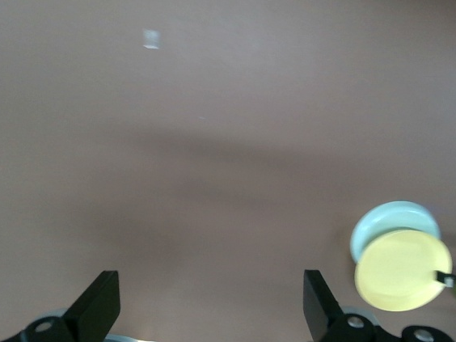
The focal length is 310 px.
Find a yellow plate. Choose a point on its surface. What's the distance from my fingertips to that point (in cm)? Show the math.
Where the fingertips would meet: at (211, 277), depth: about 16.4 cm
Yellow plate: at (396, 268), depth: about 63.9 cm
Ahead = object depth - fingertip depth = 63.9 - 16.4 = 47.5 cm
Right of the fingertips: about 35.0 cm
Down from the fingertips: about 16.3 cm
Straight-line distance = sqrt(ahead^2 + right^2 + down^2) = sqrt(47.5^2 + 35.0^2 + 16.3^2) = 61.2 cm
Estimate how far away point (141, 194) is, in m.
0.620
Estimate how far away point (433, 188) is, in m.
0.630
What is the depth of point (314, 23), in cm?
55.0
